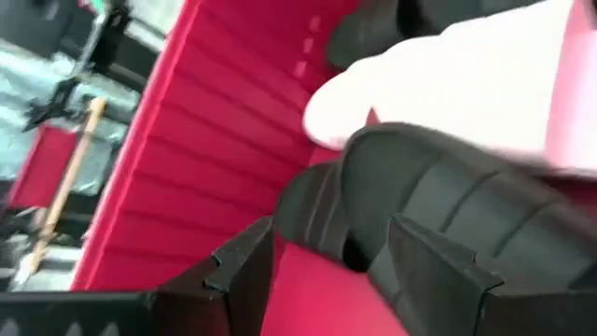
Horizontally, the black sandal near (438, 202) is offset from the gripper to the right.
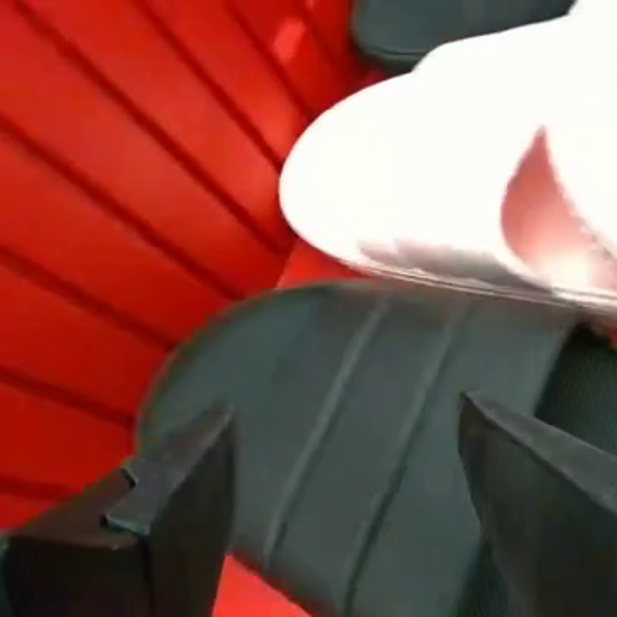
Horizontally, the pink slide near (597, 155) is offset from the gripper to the right.
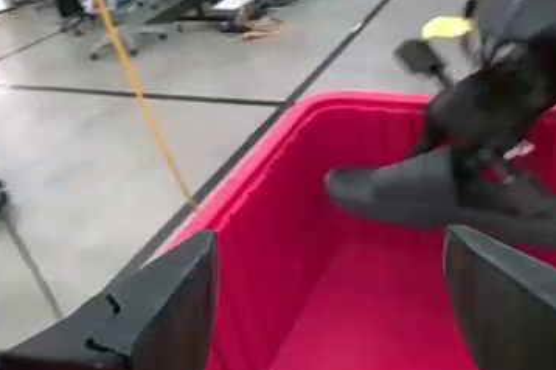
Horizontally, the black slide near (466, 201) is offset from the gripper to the right.
